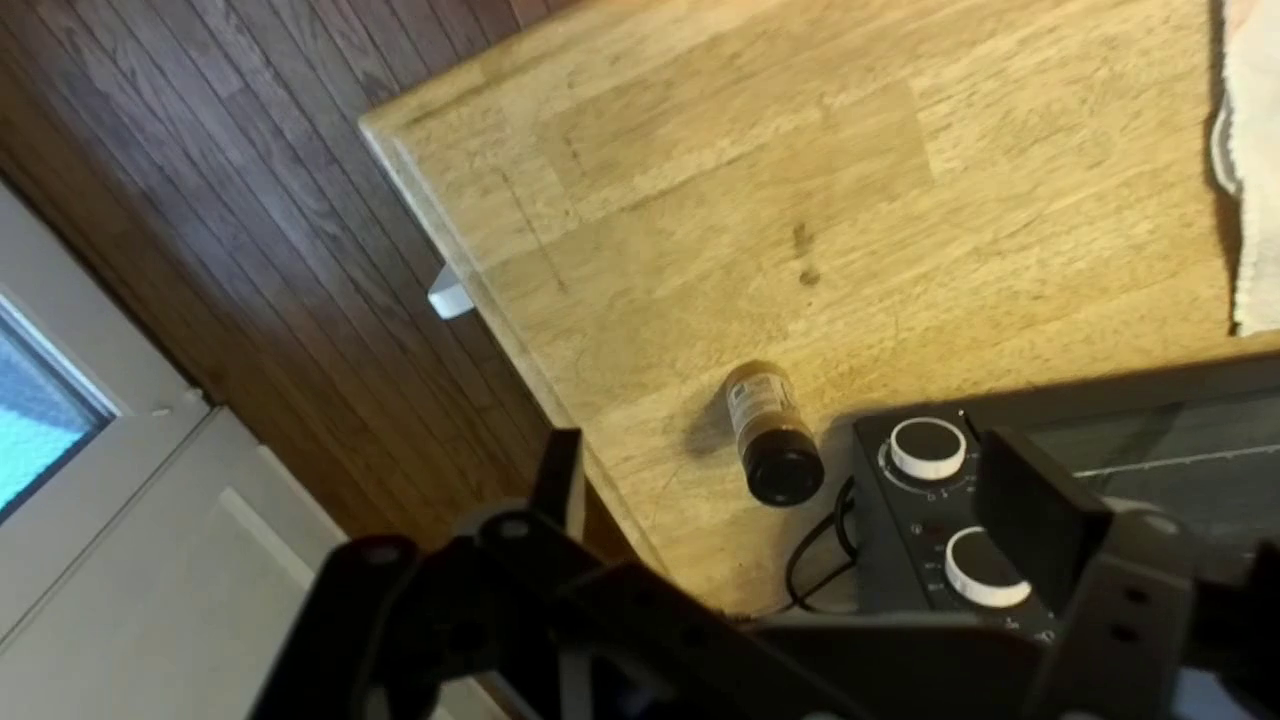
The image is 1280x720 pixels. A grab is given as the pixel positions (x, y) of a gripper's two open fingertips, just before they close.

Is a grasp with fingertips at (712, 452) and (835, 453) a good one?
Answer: Yes

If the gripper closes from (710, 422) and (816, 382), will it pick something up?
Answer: No

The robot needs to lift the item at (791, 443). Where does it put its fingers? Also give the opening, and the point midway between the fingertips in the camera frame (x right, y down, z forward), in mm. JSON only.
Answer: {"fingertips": [[724, 461], [829, 431]], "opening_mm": 64, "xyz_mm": [78, 49, 434]}

